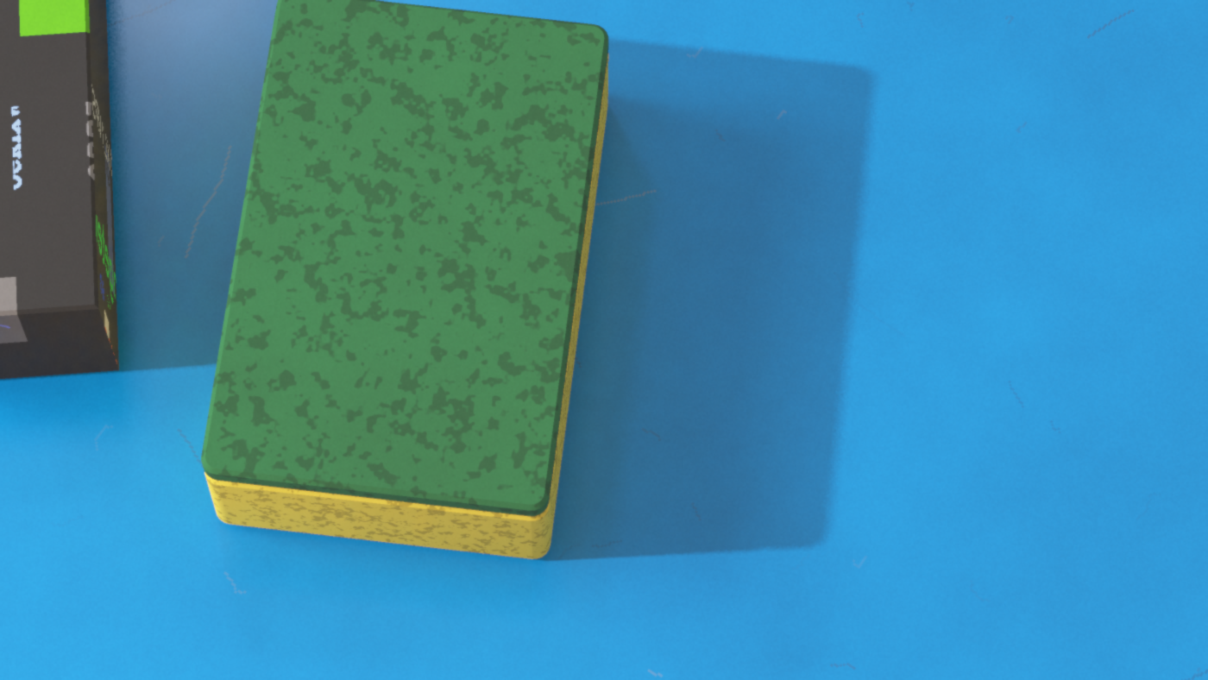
(1) If I'm looking through this camera, how far away is the spot at pixel x=413, y=172 in cm? Round it. Number only.
Solution: 82
(2) Check: the sponge seen at x=409, y=276 nearer than 50 centimetres to camera?
Solution: Nope.
(3) Need depth of the spot at pixel x=0, y=365 from the camera. Answer in cm. Round it. Number only.
Solution: 84
(4) What's the camera depth reading for the spot at pixel x=99, y=548 in cm? Round it. Number only.
Solution: 83
(5) How much is the distance from the spot at pixel x=1062, y=589 to the sponge seen at x=409, y=276 in cm? Round it. Number only.
Solution: 16
(6) Distance from camera to the spot at pixel x=122, y=437: does it exceed 40 centimetres?
Solution: Yep.
(7) What's the camera depth reading for the spot at pixel x=1062, y=589 in cm? Round it. Number only.
Solution: 83
(8) Checking: how far is the spot at pixel x=99, y=548 from the spot at pixel x=0, y=365 in cm? Round it. Number only.
Solution: 5
